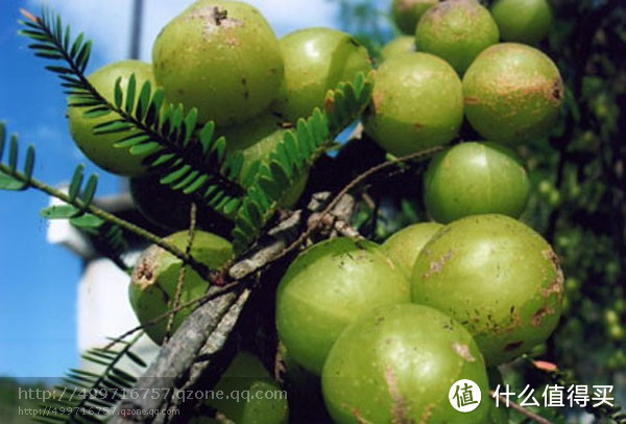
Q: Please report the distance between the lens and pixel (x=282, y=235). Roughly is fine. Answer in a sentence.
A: It's roughly 21 centimeters from the lens.
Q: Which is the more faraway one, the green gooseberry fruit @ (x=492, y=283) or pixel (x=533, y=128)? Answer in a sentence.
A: That would be pixel (x=533, y=128).
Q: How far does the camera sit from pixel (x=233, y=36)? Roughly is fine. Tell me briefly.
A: About 21 centimeters from the camera.
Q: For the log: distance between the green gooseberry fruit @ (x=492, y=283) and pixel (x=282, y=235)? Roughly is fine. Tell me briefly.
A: Best guess: 4 centimeters.
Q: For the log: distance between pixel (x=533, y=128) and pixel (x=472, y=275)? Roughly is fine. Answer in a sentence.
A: They're about 6 centimeters apart.
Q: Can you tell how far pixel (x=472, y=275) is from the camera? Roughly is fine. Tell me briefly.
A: Approximately 20 centimeters.
